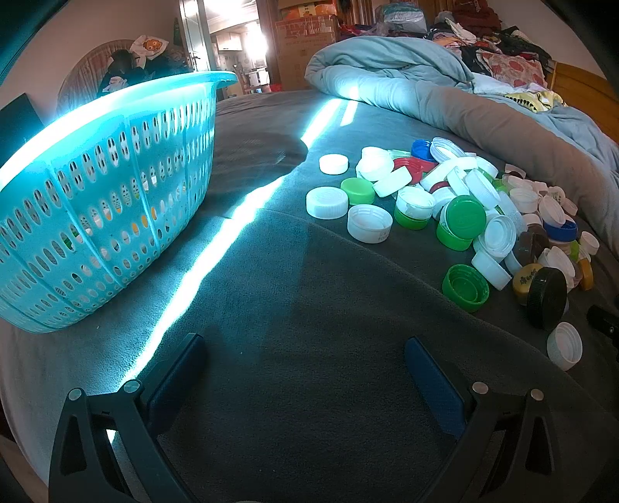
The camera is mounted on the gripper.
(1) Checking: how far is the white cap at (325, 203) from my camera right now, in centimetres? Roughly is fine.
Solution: 16 centimetres
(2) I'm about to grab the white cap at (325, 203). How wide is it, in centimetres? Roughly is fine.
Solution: 3 centimetres
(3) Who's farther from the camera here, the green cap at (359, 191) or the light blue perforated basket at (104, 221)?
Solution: The green cap
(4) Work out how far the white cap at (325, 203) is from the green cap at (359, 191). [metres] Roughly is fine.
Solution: 0.03 metres
